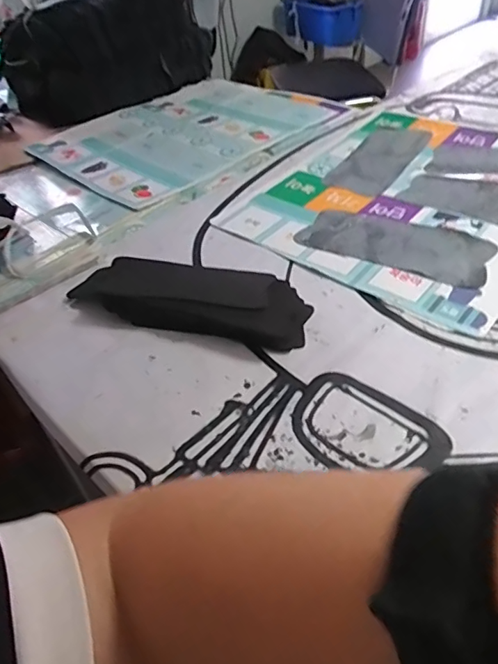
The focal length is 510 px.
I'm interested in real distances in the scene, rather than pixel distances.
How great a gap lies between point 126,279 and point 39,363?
0.135 m

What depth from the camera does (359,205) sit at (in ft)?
2.324

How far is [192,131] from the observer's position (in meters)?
0.989

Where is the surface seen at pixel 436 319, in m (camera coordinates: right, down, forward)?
(0.196, -0.013, 0.534)

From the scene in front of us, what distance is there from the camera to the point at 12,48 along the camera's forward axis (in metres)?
1.054

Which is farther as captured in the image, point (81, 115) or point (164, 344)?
point (81, 115)

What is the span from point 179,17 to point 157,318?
0.804m

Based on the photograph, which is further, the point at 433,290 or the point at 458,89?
the point at 458,89

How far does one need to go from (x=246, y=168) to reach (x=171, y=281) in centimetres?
32.8

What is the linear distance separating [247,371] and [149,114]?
77.1 cm

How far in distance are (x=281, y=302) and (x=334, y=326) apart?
6.2 centimetres

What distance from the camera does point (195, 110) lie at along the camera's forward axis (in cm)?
106.4

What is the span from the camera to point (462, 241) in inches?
24.25

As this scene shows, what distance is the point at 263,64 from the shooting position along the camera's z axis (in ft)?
7.951

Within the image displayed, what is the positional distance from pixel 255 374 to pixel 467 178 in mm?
463

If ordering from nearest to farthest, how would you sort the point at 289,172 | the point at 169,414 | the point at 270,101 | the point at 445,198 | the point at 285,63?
the point at 169,414
the point at 445,198
the point at 289,172
the point at 270,101
the point at 285,63

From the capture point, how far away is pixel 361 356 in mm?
511

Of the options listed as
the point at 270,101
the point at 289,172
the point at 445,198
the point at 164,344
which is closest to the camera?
the point at 164,344

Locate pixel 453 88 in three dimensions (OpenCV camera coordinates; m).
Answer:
(0.400, -0.477, 1.001)

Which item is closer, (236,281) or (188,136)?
(236,281)

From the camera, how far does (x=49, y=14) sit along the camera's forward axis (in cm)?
96.9

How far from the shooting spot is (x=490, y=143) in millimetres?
800

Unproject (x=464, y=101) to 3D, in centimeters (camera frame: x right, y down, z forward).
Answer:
(40.1, -43.0, 95.4)
